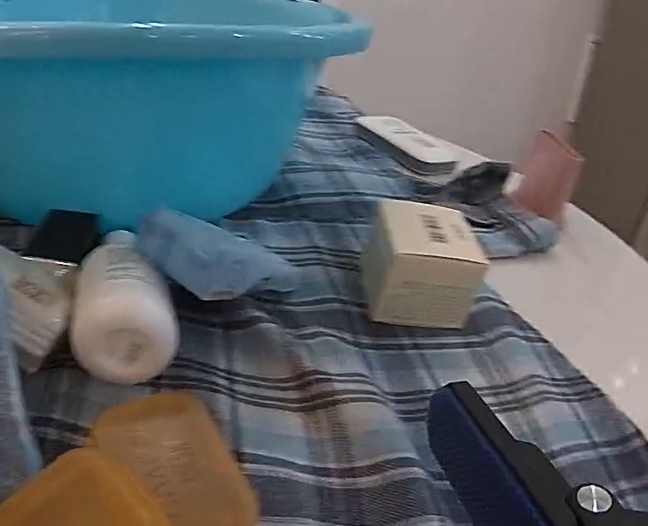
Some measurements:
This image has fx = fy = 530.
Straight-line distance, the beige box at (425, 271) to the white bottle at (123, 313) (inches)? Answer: 5.5in
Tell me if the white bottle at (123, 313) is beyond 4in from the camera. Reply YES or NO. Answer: YES
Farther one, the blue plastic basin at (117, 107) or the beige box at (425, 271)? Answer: The beige box
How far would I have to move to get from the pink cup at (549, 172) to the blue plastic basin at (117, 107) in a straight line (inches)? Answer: 12.8in
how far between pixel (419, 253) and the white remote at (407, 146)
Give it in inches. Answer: 8.7in
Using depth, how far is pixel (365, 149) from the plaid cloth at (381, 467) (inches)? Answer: 12.1in
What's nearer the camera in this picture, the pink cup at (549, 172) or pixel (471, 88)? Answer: The pink cup at (549, 172)
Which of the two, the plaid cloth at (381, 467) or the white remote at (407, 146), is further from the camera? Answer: The white remote
